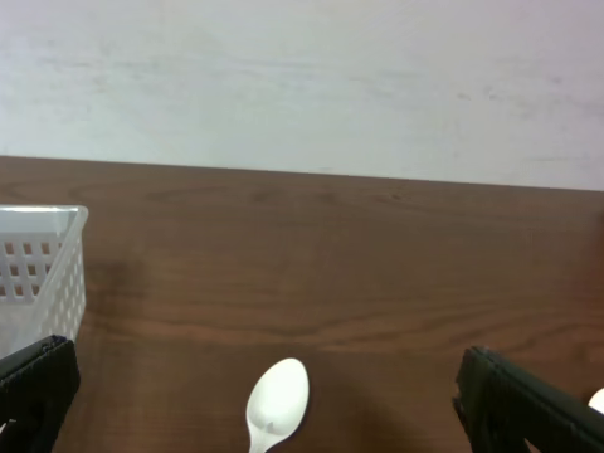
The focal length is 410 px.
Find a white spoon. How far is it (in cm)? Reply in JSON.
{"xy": [277, 400], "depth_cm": 27.6}
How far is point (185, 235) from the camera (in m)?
0.46
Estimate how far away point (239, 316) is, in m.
0.36
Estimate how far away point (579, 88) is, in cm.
55.8
